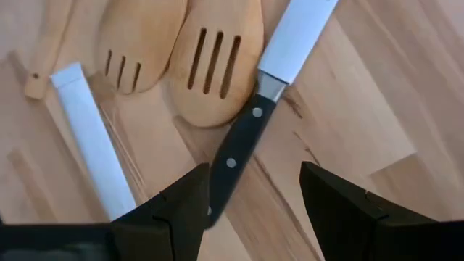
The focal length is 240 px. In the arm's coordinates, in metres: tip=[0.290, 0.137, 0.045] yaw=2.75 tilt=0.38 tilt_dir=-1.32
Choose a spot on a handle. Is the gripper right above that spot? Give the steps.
Handle: pixel (234, 153)
Spot straight below the gripper: (271, 152)
Gap right in the image: about -0.022 m
Gap up in the image: about 0.001 m
Image right, in the arm's axes = (cos(yaw), sin(yaw)) = (cos(2.75), sin(2.75)) = (-0.924, 0.382)
Image up, in the arm's axes = (-sin(yaw), cos(yaw)) = (-0.382, -0.924)
Move = gap right * image right + gap up * image up = -0.022 * (-0.924, 0.382) + 0.001 * (-0.382, -0.924) = (0.020, -0.009) m
New position = tip + move = (0.290, 0.137) + (0.020, -0.009) = (0.310, 0.128) m
Distance to move = sqrt(0.020^2 + (-0.009)^2) = 0.022 m
Lined up (within 0.02 m)? 0.022 >= 0.02, so no
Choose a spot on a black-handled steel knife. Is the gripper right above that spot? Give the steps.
Black-handled steel knife: pixel (307, 14)
Spot straight below the gripper: (271, 152)
Gap right in the image: about 0.023 m
Gap up in the image: about 0.089 m
Image right, in the arm's axes = (cos(yaw), sin(yaw)) = (cos(2.75), sin(2.75)) = (-0.924, 0.382)
Image up, in the arm's axes = (-sin(yaw), cos(yaw)) = (-0.382, -0.924)
Move = gap right * image right + gap up * image up = 0.023 * (-0.924, 0.382) + 0.089 * (-0.382, -0.924) = (-0.055, -0.073) m
New position = tip + move = (0.290, 0.137) + (-0.055, -0.073) = (0.235, 0.064) m
Distance to move = sqrt((-0.055)^2 + (-0.073)^2) = 0.091 m
Lined up (within 0.02 m)? 0.091 >= 0.02, so no
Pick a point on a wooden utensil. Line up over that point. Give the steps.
Wooden utensil: pixel (218, 48)
Spot straight below the gripper: (271, 152)
Gap right in the image: about -0.036 m
Gap up in the image: about 0.072 m
Image right, in the arm's axes = (cos(yaw), sin(yaw)) = (cos(2.75), sin(2.75)) = (-0.924, 0.382)
Image up, in the arm's axes = (-sin(yaw), cos(yaw)) = (-0.382, -0.924)
Move = gap right * image right + gap up * image up = -0.036 * (-0.924, 0.382) + 0.072 * (-0.382, -0.924) = (0.006, -0.080) m
New position = tip + move = (0.290, 0.137) + (0.006, -0.080) = (0.296, 0.057) m
Distance to move = sqrt(0.006^2 + (-0.080)^2) = 0.080 m
Lined up already (within 0.02 m)? 0.080 >= 0.02, so no
